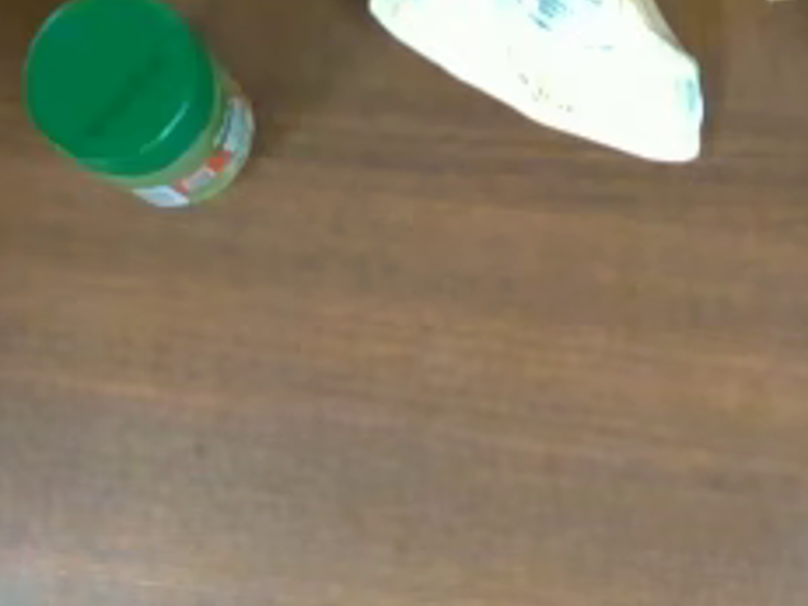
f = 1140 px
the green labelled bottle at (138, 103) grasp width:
6.3 cm
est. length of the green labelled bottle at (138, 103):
9.3 cm
